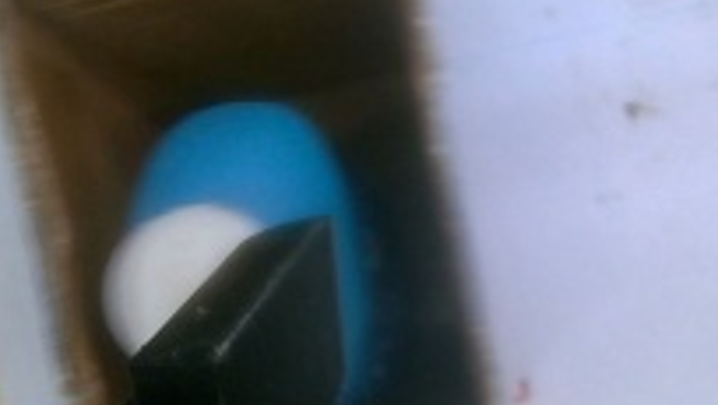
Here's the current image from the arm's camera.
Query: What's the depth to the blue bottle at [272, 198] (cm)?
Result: 18.0 centimetres
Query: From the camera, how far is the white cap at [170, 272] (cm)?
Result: 15.5 centimetres
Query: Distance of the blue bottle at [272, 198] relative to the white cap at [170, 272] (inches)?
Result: 1.3 inches
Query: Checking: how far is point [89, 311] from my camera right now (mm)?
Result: 202 millimetres
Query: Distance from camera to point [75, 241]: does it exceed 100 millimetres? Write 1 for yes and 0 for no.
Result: 1
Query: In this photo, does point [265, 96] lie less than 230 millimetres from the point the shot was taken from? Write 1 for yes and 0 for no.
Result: 0
